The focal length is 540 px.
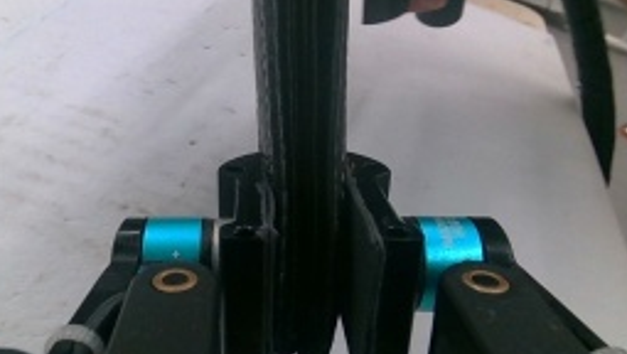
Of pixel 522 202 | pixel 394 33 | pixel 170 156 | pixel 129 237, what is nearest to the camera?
pixel 129 237

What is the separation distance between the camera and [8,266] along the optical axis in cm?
15.2

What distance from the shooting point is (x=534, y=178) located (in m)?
0.293

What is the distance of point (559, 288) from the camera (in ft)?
0.757

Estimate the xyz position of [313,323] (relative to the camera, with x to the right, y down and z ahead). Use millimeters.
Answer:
(0, 25, 90)

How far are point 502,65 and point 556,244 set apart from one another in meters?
0.179

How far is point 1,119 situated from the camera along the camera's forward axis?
0.196 metres

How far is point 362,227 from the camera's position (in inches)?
3.28

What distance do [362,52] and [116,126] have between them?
17.5cm

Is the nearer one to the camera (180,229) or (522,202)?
(180,229)

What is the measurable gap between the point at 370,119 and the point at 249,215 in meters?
0.204

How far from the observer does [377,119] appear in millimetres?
285

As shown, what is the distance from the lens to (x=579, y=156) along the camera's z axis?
328mm

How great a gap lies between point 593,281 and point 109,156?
0.689ft

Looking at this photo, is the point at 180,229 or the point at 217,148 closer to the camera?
the point at 180,229

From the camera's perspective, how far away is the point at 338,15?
0.264 feet

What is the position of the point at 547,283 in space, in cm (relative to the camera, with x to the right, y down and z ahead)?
(9.5, 4.4, 23.0)

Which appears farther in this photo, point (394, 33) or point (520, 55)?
point (520, 55)

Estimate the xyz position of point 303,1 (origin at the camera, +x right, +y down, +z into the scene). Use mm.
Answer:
(-2, -26, 79)

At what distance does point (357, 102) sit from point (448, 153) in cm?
5.4

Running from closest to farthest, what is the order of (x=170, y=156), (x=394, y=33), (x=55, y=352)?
1. (x=55, y=352)
2. (x=170, y=156)
3. (x=394, y=33)

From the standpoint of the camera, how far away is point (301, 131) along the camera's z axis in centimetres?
8.4
